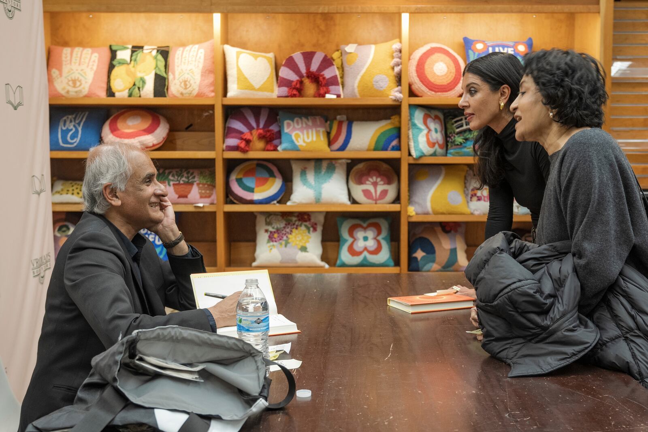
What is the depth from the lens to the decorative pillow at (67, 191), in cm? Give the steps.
Edges: (51, 192), (82, 192)
Physical span across the line of sight ≈ 19.7 cm
Span in the image = 82 − 51 = 31 px
Focal length ≈ 610 px
Depth = focal length × physical span ÷ span in the image = 610 × 19.7 ÷ 31 = 387.6 cm
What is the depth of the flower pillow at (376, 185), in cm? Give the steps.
Edges: (348, 182), (398, 182)
Physical span across the line of sight ≈ 32.7 cm
Span in the image = 398 − 348 = 50 px
Depth = focal length × physical span ÷ span in the image = 610 × 32.7 ÷ 50 = 398.9 cm
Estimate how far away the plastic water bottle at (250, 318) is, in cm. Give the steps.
Edges: (254, 278), (254, 347)
Physical span across the line of sight ≈ 17.1 cm
Span in the image = 347 − 278 = 69 px
Depth = focal length × physical span ÷ span in the image = 610 × 17.1 ÷ 69 = 151.2 cm
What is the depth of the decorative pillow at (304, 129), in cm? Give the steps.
Edges: (280, 130), (328, 130)
Physical span across the line of sight ≈ 30.4 cm
Span in the image = 328 − 280 = 48 px
Depth = focal length × physical span ÷ span in the image = 610 × 30.4 ÷ 48 = 386.3 cm
